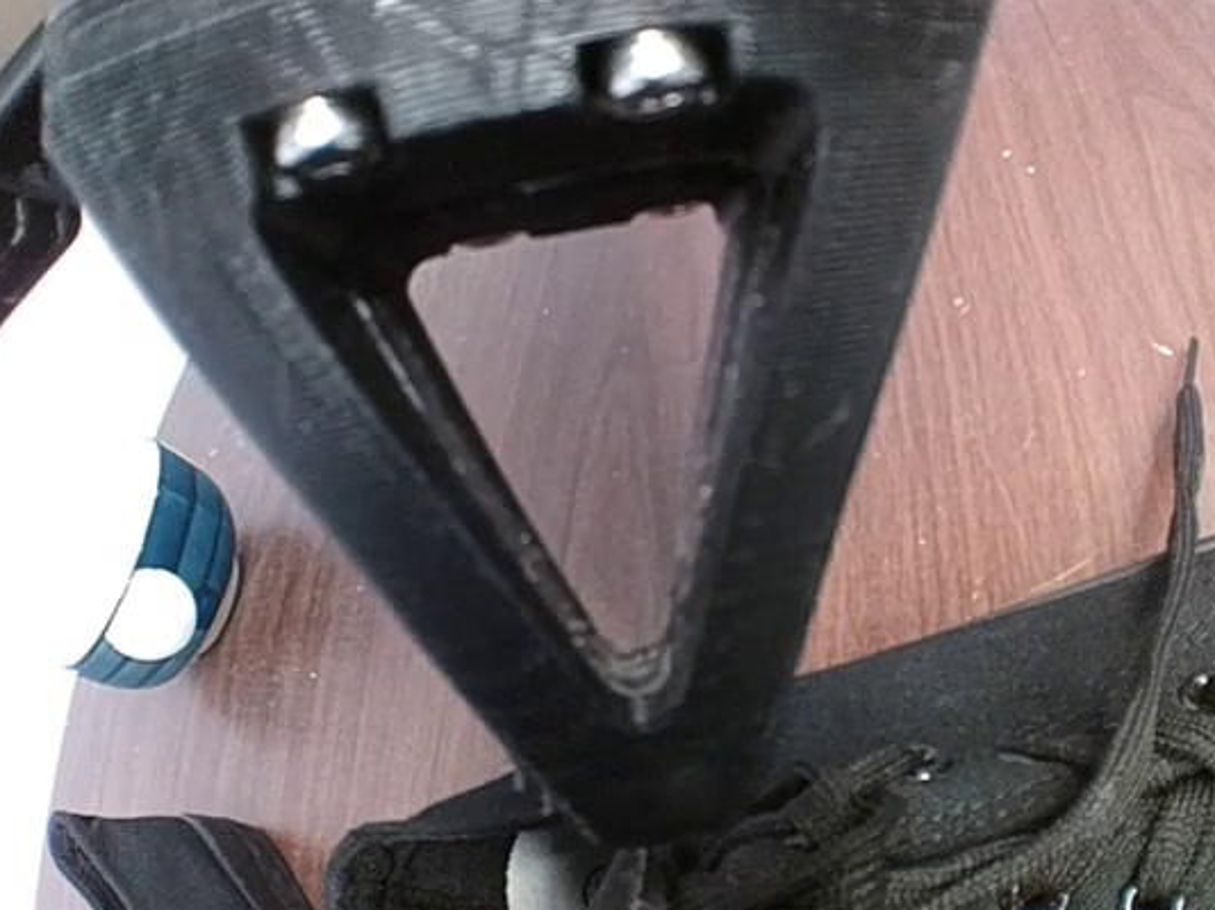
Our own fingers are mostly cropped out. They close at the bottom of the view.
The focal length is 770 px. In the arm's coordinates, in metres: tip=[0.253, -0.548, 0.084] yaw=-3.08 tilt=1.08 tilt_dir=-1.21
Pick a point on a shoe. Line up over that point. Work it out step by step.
Shoe: pixel (1118, 788)
Spot straight below the gripper: (694, 871)
Gap right in the picture ≈ 0.055 m
Gap up in the picture ≈ 0.006 m
Picture right, in the arm's axes = (cos(yaw), sin(yaw)) = (cos(-3.08), sin(-3.08)) = (-0.998, -0.062)
Picture up, in the arm's axes = (-sin(yaw), cos(yaw)) = (0.062, -0.998)
Move = gap right × picture right + gap up × picture up = 0.055 × (-0.998, -0.062) + 0.006 × (0.062, -0.998) = (-0.055, -0.009) m
Goal = tip + move = (0.253, -0.548) + (-0.055, -0.009) = (0.198, -0.557) m
Length of the move = √((-0.055)² + (-0.009)²) = 0.056 m
Lined up already (within 0.02 m)? 0.056 ≥ 0.02, so no
